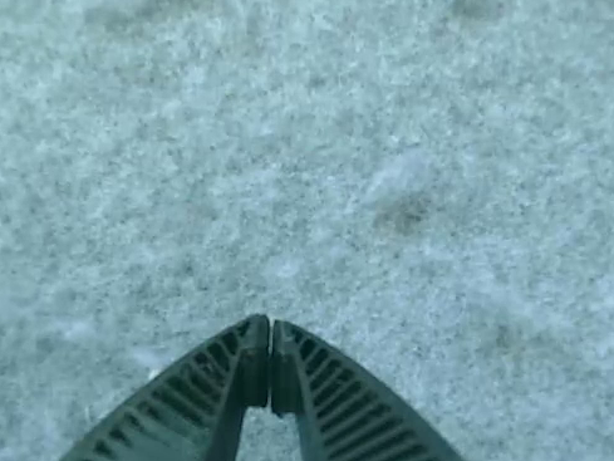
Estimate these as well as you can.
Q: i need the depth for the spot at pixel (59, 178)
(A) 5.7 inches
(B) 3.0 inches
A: A
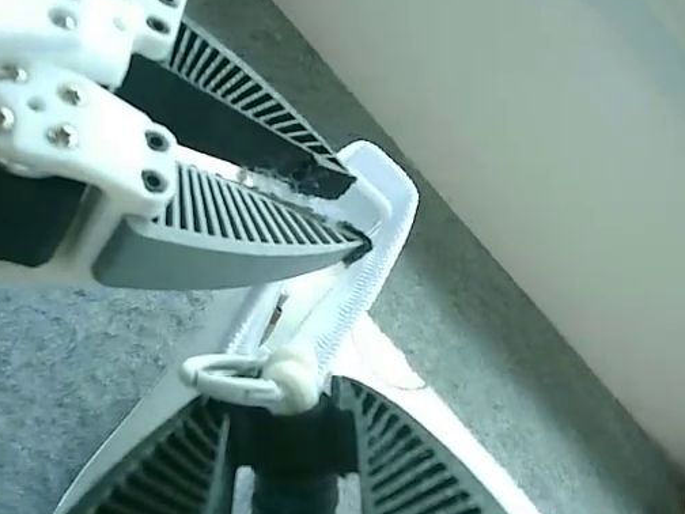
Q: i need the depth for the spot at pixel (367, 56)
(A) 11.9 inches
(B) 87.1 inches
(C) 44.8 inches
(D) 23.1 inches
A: D
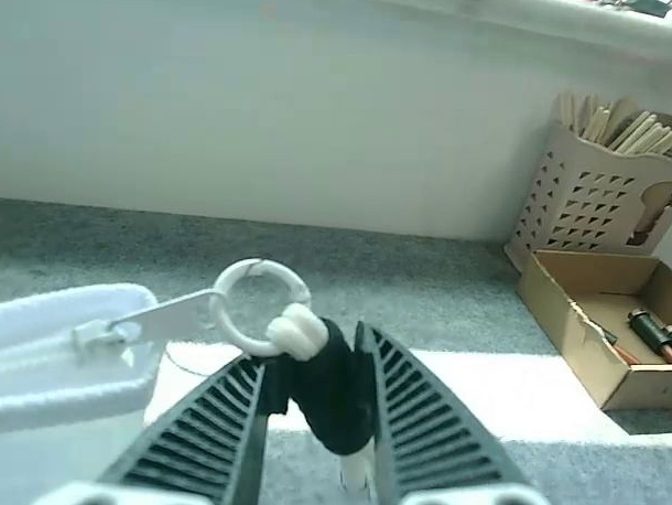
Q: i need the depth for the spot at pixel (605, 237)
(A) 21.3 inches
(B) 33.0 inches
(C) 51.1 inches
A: A
